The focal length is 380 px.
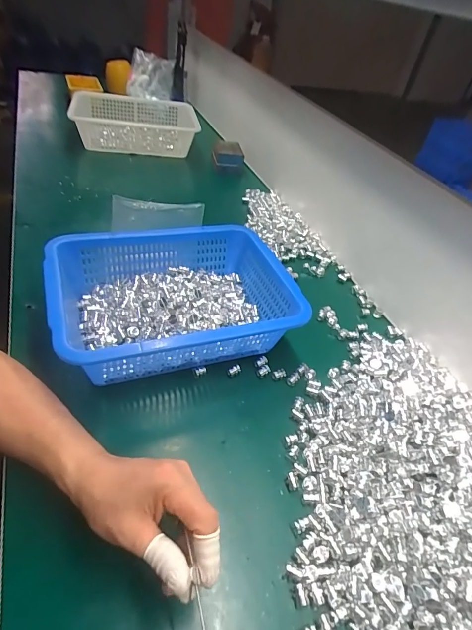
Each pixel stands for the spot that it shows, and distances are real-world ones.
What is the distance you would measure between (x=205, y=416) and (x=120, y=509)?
184 millimetres

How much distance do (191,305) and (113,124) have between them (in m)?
0.647

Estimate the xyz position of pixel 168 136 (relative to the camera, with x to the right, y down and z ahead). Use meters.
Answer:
(-0.168, -0.447, 0.952)

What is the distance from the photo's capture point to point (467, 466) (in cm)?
38.6

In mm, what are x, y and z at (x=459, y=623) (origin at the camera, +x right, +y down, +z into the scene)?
(189, 260, 321)

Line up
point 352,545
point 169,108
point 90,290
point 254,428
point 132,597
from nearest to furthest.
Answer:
point 132,597, point 352,545, point 254,428, point 90,290, point 169,108

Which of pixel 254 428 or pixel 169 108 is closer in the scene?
pixel 254 428

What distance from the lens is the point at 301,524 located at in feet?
1.227

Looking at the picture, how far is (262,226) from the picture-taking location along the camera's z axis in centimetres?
78.1

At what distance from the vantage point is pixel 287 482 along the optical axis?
0.406 meters

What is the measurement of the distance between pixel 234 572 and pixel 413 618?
6.07 inches

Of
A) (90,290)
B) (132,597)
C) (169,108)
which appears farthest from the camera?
(169,108)

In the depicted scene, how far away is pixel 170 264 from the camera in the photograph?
58.7 cm

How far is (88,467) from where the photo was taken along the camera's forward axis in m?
0.316

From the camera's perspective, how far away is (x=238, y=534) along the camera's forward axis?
0.366 m

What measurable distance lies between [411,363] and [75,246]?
484mm

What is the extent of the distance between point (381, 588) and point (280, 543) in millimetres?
92

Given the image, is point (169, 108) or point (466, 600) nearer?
point (466, 600)

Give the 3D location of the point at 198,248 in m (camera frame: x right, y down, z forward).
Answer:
(-0.058, -0.103, 0.588)

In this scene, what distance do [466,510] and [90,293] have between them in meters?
0.506

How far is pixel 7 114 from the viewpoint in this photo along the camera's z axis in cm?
226.0

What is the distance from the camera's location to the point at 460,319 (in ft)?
1.808
